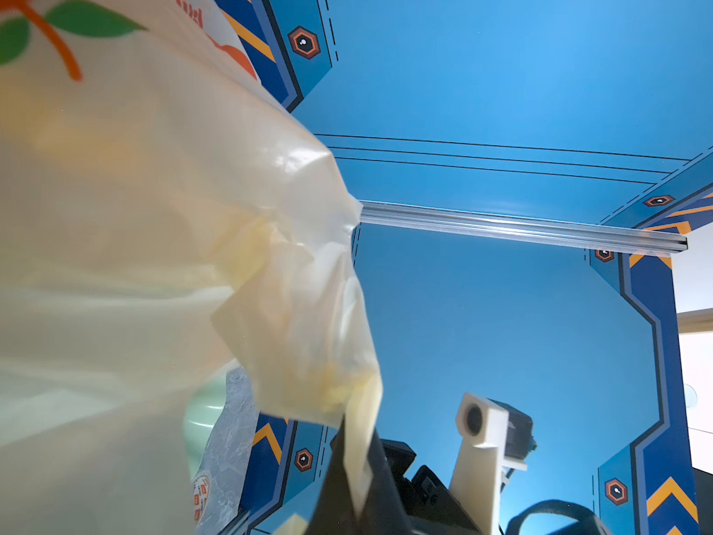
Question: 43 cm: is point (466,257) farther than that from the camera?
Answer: Yep

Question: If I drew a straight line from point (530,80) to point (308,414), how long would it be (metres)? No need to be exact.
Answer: Around 0.51 m

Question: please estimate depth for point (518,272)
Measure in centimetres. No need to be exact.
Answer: Around 77 cm

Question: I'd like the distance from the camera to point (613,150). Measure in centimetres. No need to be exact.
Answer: Around 51 cm

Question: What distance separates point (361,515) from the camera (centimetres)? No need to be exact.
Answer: Around 6 cm

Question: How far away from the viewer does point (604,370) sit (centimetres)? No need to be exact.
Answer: Around 69 cm

